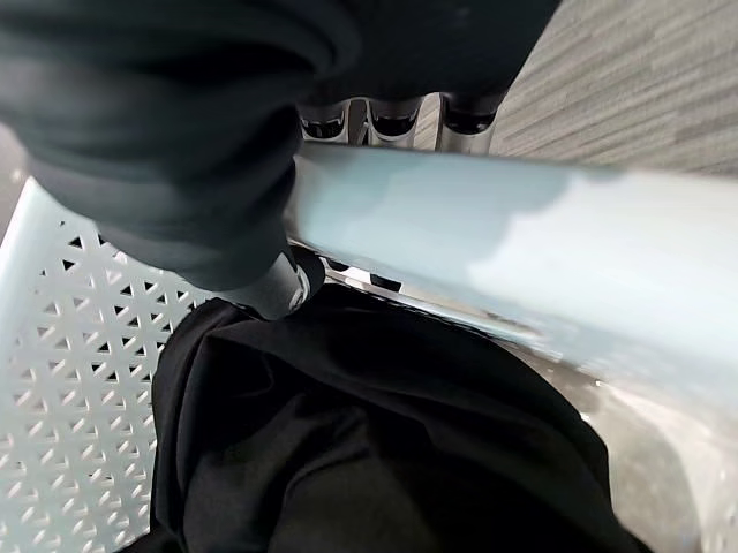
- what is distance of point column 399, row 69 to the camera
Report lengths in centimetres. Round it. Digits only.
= 7
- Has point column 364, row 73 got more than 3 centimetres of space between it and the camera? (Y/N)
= Y
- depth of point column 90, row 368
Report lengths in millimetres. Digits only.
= 186
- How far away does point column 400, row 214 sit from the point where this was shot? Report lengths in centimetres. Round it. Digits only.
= 8
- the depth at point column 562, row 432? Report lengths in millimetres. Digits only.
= 115
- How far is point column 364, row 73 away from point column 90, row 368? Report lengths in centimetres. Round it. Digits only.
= 20
